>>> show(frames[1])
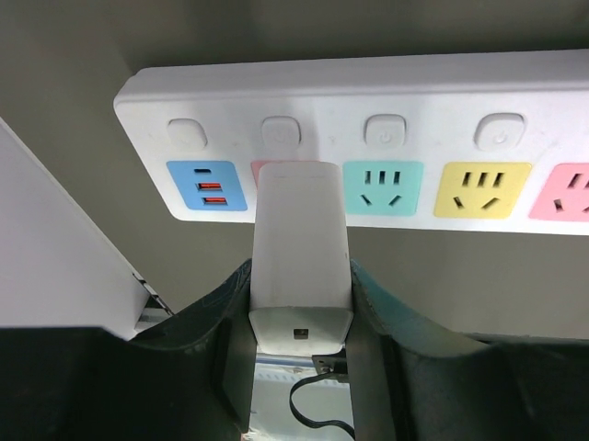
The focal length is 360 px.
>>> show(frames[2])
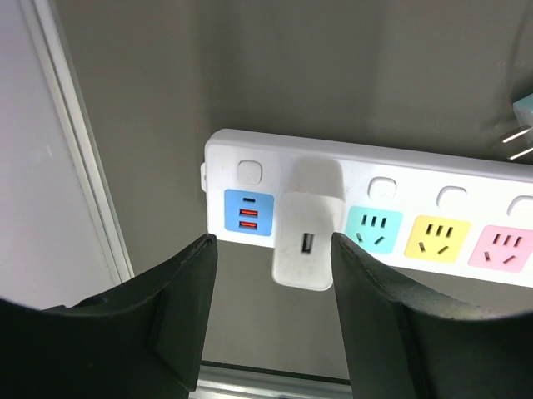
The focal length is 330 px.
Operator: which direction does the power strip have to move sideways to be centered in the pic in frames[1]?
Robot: left
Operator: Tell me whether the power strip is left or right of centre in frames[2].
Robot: right
